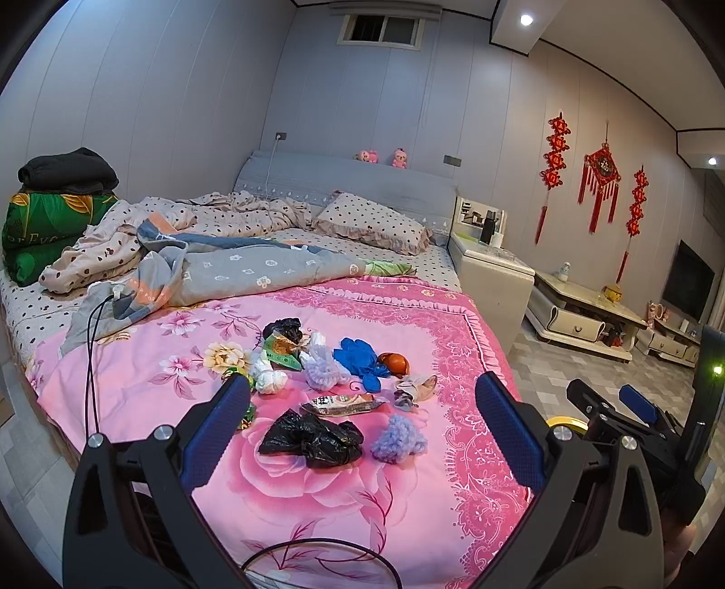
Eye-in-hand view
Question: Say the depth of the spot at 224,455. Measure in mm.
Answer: It's about 264 mm away.

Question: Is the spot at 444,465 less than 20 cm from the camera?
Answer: No

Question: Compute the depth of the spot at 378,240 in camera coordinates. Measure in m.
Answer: Somewhere near 1.823 m.

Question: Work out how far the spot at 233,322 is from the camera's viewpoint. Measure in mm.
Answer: It's 576 mm away.

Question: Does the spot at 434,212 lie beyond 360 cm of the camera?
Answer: No

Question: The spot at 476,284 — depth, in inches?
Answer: Roughly 55.9 in.

